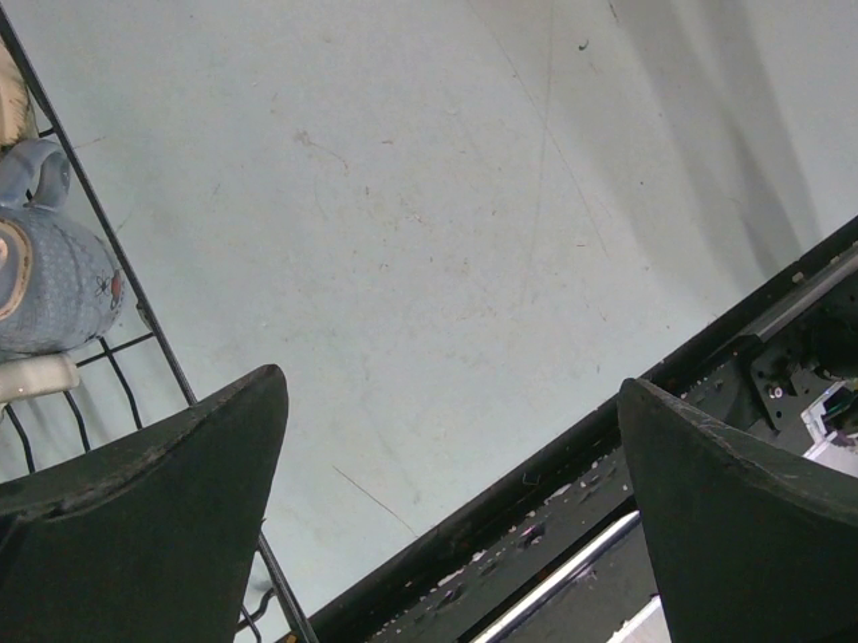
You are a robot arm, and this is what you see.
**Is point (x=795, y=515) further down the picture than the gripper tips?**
Yes.

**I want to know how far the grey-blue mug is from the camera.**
0.214m.

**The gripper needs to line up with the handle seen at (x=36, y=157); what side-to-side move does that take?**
Left: 0.179m.

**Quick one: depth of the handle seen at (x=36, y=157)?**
0.246m.

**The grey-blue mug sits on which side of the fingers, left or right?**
Left.

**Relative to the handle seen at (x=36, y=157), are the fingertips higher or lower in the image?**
Lower.

